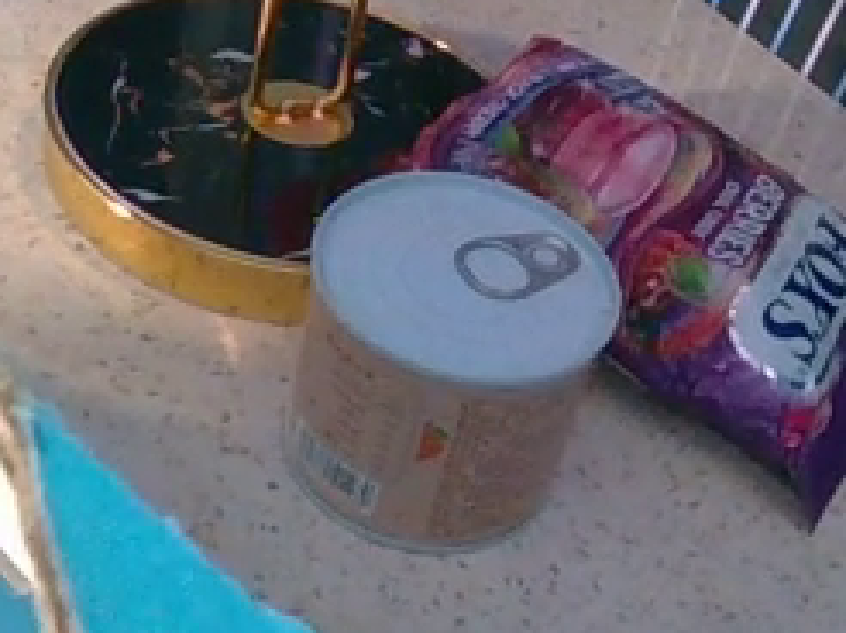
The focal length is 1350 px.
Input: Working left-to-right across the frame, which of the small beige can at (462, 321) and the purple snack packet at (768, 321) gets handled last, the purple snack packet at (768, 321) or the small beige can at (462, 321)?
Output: The purple snack packet.
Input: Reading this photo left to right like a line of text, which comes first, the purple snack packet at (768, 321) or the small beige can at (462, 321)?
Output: The small beige can.
